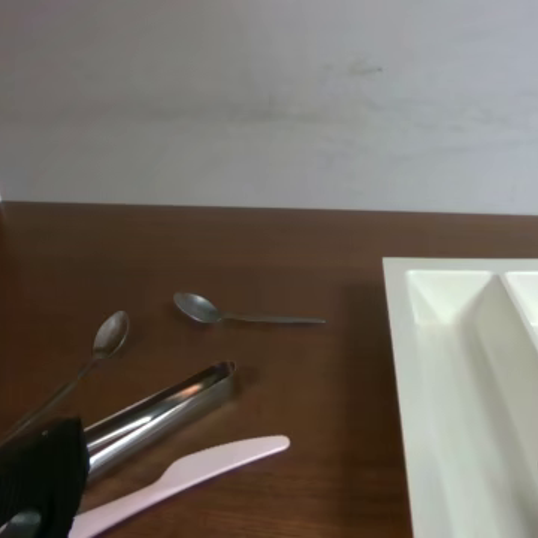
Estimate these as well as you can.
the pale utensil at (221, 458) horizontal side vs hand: left
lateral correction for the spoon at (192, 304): left
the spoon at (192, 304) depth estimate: 42 centimeters
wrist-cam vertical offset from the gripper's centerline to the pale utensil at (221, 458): down: 16 centimeters
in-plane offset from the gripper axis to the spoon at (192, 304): left: 11 centimeters, down: 14 centimeters
